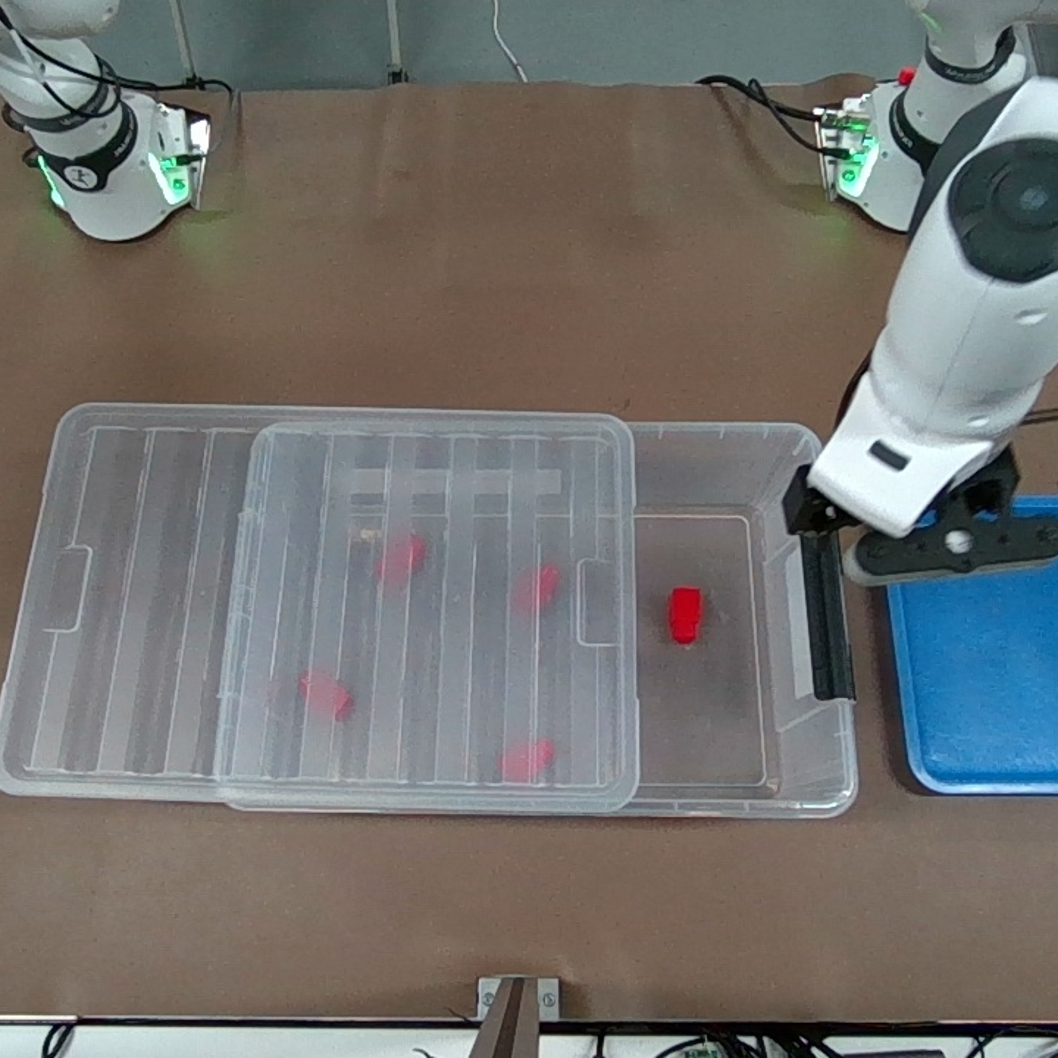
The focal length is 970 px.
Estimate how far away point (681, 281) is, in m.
1.270
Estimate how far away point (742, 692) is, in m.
1.070
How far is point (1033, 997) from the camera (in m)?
0.962
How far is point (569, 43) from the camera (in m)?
2.515
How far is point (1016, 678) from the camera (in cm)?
107.3
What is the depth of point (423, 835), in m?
1.029
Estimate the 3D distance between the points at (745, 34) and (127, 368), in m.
2.025
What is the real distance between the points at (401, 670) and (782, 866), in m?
0.456
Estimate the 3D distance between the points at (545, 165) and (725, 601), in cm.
65.2
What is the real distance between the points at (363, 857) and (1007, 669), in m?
0.735
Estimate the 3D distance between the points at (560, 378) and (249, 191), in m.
0.515
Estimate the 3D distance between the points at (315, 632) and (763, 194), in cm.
86.6
